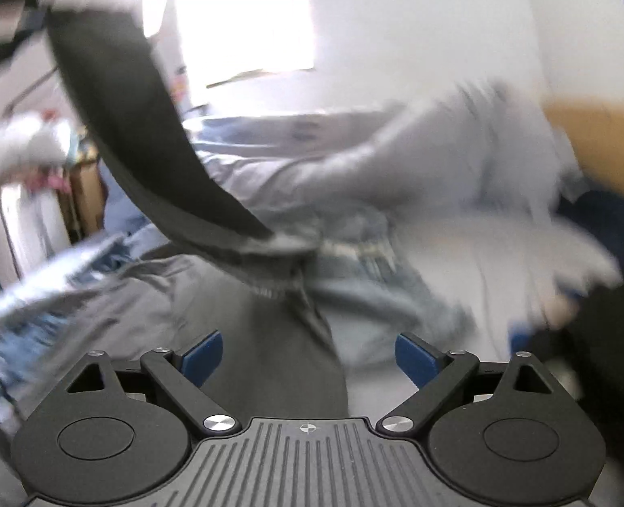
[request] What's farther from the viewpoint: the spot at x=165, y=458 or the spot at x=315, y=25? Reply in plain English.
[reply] The spot at x=315, y=25 is the more distant one.
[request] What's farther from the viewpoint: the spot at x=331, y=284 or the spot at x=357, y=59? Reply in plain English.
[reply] The spot at x=357, y=59 is the more distant one.
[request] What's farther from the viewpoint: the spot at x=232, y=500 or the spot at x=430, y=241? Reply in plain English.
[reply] The spot at x=430, y=241 is the more distant one.
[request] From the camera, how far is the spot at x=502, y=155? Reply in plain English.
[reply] 0.676 meters, roughly.
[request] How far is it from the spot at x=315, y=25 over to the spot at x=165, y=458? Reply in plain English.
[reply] I'd say 1.404 meters.
